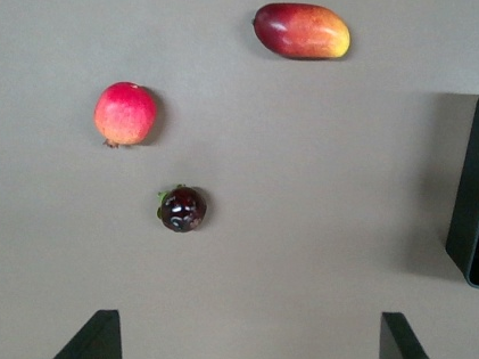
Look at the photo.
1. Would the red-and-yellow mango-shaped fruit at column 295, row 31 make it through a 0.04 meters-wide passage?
no
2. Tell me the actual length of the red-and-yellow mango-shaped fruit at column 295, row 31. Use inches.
4.5 inches
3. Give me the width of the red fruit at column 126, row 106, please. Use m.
0.073 meters
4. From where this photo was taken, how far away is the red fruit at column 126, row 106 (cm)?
53.6 centimeters
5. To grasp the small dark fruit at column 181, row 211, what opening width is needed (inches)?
2.3 inches
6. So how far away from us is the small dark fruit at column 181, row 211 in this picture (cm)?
56.7 centimeters
